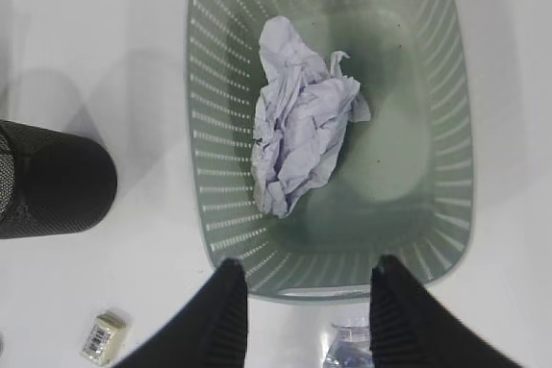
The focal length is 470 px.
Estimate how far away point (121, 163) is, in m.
0.38
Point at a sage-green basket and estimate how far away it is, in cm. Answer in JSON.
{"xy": [453, 152], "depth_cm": 28.5}
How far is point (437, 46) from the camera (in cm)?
29.8
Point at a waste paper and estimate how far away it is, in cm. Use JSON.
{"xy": [297, 129], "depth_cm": 31.1}
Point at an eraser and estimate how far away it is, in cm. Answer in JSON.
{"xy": [104, 336], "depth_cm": 36.2}
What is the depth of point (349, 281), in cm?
27.6
